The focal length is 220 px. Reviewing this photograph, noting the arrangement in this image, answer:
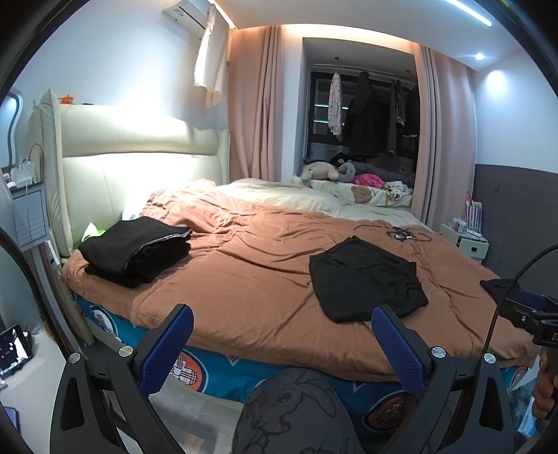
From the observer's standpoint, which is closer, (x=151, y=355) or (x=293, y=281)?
(x=151, y=355)

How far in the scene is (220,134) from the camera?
5.933 ft

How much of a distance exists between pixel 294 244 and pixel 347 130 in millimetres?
1956

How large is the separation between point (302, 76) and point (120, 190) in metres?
1.902

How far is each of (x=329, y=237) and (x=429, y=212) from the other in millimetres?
1348

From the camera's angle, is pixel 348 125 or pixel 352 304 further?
pixel 348 125

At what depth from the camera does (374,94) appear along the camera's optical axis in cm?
173.2

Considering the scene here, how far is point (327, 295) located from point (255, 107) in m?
1.921

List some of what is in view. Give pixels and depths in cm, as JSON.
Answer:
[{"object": "cream headboard", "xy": [132, 167], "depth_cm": 90.4}, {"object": "orange blanket", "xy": [244, 272], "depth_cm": 56.7}]

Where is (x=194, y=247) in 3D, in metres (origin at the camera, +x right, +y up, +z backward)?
(-0.294, -0.024, -0.690)

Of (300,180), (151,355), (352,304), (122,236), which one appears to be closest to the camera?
(151,355)

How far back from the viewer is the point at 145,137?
0.961 m

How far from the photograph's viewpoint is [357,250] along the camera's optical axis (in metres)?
0.497

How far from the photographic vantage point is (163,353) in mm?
75

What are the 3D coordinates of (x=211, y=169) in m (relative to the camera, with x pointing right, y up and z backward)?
(-0.611, 0.629, -1.749)

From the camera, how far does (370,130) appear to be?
188.7 cm

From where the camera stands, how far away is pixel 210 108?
5.344ft

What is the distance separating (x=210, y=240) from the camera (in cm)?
76.9
